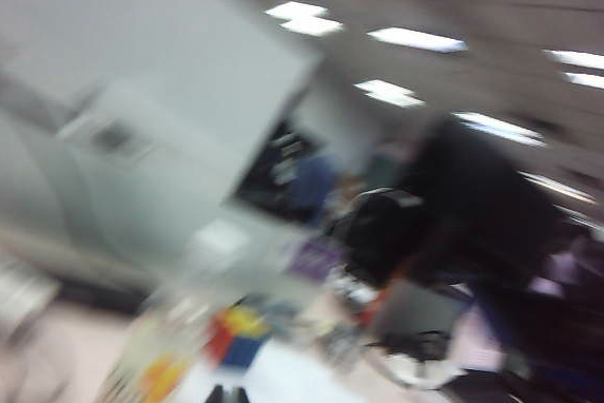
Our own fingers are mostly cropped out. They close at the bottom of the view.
Query: By how much should the gripper move forward to bring its tips level with the bottle at (156, 370)?
Result: Approximately 20.8 cm
Query: The bottle at (156, 370): left or right of the hand?
Result: Left
